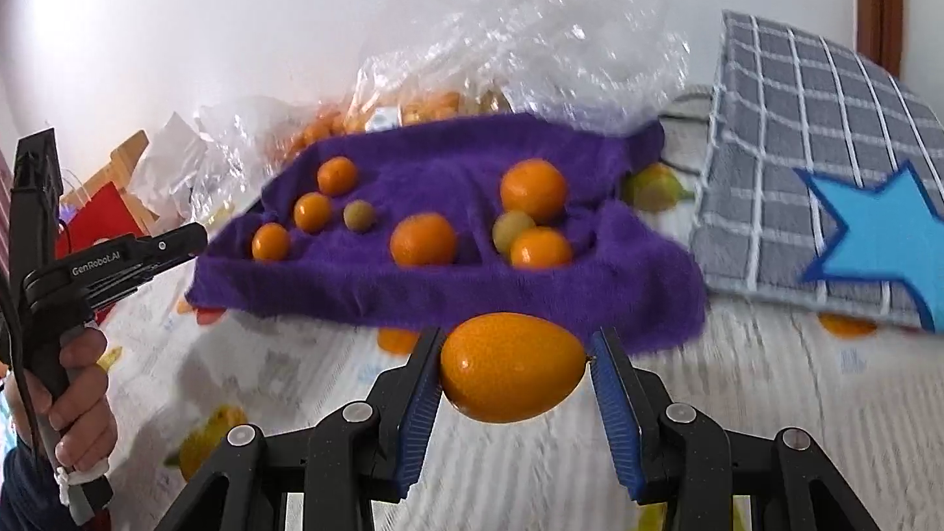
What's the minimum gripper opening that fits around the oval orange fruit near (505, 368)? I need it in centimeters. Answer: 3.9 centimeters
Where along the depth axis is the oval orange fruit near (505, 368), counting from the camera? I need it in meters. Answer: 0.096 meters
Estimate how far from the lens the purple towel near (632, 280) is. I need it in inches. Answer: 6.7 inches
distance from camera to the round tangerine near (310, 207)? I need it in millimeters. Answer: 302 millimeters
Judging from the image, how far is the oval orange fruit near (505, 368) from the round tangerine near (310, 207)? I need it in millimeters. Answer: 274 millimeters
